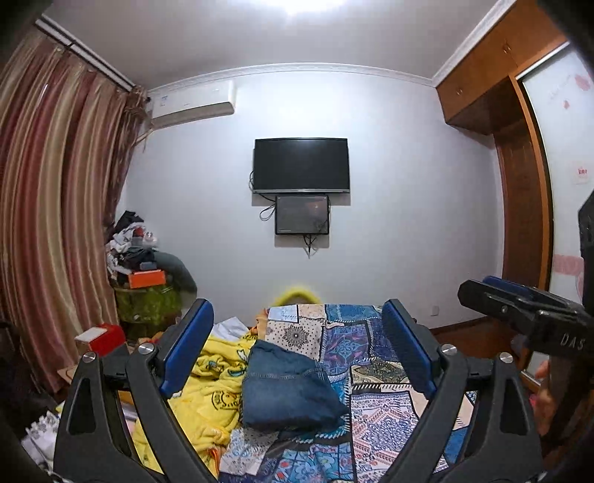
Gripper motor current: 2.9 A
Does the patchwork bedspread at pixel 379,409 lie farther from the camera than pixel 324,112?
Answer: no
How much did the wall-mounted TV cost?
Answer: Can't tell from the photo.
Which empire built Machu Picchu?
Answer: The Inca Empire.
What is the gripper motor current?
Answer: The gripper motor current is 2.9 A.
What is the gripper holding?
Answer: Nothing; it's open and empty.
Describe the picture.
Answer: An open black gripper with blue pads faces a bed with a patchwork cover, folded denim and a yellow cloth, in a room with a wall-mounted screen, an air conditioner and striped curtains.
